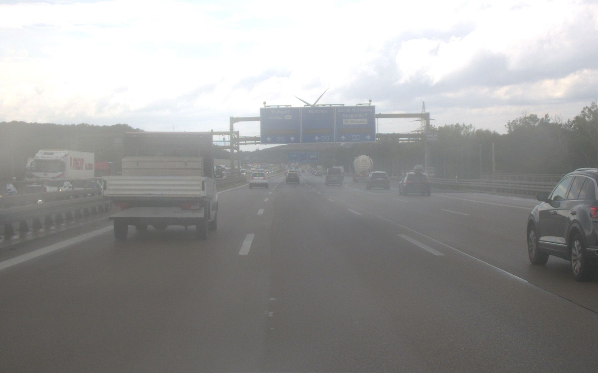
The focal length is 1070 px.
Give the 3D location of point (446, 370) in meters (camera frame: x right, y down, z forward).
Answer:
(1.13, 1.41, 8.06)

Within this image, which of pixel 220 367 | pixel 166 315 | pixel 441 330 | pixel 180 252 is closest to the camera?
pixel 220 367

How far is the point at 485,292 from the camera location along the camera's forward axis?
13232 millimetres

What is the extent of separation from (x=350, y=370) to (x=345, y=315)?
10.0 feet

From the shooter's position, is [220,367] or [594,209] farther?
[594,209]

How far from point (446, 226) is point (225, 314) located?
17.6 m

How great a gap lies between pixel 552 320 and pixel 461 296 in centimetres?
213

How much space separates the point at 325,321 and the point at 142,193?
9889 millimetres

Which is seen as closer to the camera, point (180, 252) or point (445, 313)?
point (445, 313)

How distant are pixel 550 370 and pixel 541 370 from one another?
7 cm

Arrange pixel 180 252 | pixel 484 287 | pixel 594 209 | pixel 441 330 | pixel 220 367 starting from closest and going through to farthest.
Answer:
1. pixel 220 367
2. pixel 441 330
3. pixel 594 209
4. pixel 484 287
5. pixel 180 252

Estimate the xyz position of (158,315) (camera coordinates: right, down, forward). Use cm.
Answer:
(-144, 137, 1107)

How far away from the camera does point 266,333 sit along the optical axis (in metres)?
9.85

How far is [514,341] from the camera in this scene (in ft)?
31.0

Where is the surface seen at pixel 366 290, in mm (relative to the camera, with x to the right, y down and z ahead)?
(869, 1346, 13430)

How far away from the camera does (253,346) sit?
358 inches

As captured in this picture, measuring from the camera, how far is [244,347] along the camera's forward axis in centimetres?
912

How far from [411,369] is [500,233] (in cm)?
1717

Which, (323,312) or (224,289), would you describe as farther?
(224,289)

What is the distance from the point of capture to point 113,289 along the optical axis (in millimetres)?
13393

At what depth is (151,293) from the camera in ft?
42.3

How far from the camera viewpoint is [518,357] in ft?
28.0

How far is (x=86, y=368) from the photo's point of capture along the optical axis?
26.4ft
